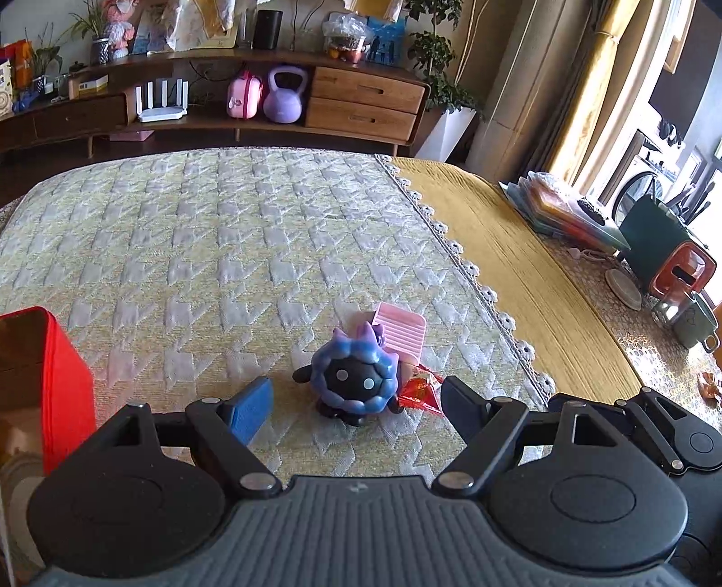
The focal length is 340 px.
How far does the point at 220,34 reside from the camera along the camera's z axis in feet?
3.578

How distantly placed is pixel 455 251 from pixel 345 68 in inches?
49.09

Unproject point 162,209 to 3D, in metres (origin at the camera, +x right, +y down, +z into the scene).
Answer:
(-0.197, -0.092, 0.294)

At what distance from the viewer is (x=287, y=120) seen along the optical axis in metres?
1.308

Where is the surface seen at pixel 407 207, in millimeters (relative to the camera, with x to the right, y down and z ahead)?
(60, -112, 391)

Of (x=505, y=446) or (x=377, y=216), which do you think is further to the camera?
(x=377, y=216)

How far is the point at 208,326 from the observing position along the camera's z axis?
0.221 m

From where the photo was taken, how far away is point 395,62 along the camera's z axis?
1417 mm

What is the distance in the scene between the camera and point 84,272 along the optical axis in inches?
8.68

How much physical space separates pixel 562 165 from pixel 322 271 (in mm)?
1571

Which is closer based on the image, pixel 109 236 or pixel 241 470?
pixel 241 470

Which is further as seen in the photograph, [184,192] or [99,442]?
[184,192]

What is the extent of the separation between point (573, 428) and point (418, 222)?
1.059 feet

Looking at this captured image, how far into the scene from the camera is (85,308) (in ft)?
0.654

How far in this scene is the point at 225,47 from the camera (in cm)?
115.3

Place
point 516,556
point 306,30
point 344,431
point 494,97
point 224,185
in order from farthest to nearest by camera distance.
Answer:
point 494,97
point 306,30
point 224,185
point 344,431
point 516,556

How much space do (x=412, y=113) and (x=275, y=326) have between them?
1.466 m

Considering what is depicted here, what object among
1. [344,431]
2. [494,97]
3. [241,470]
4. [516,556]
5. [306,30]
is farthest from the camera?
[494,97]

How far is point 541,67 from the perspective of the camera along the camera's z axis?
44.28 inches

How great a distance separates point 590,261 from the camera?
1.469ft

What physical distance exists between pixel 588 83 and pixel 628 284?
1.254 metres

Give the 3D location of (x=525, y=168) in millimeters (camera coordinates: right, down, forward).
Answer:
(868, -684, 1494)

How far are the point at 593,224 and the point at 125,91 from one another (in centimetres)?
169.0
